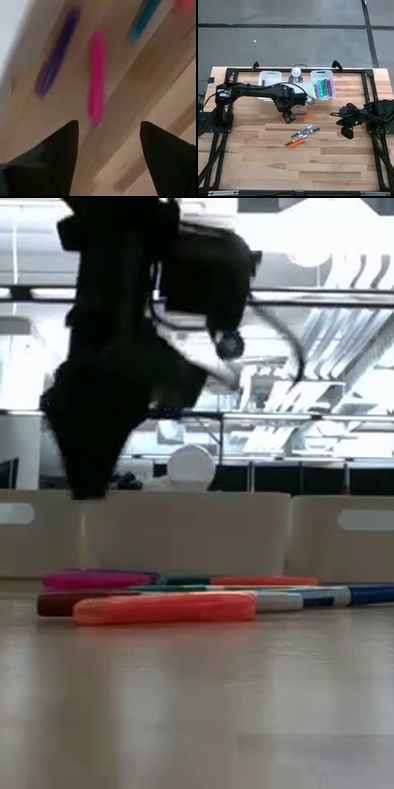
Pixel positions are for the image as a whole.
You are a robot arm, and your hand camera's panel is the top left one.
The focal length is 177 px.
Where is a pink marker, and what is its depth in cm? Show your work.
Location: (97, 76)
Edges: (95, 126), (99, 29)
Span in the image = √((99 - 95)² + (126 - 29)²) = 97 px
Actual span ≈ 9.7 cm
Distance = focal length × actual span / span in the image = 177 × 9.7 / 97 = 17.7 cm
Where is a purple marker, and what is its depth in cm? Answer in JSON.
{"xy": [56, 52], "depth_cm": 16.5}
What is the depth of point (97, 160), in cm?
20.8
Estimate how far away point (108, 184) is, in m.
0.221
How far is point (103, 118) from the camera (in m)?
0.187
